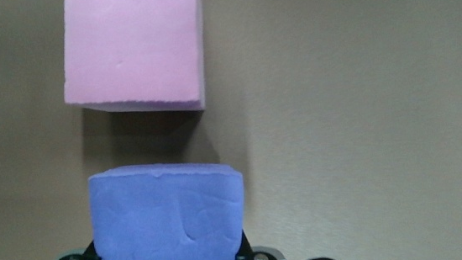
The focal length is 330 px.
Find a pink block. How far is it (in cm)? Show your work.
Location: (134, 18)
Edges: (64, 37), (200, 35)
Span in the image = √((200 − 64)² + (37 − 35)²) = 136 px
Physical span ≈ 5.8 cm
Distance = focal length × physical span / span in the image = 330 × 5.8 / 136 = 14.1 cm
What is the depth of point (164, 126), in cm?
19.2
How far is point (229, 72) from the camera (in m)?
0.193
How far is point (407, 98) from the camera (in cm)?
18.6
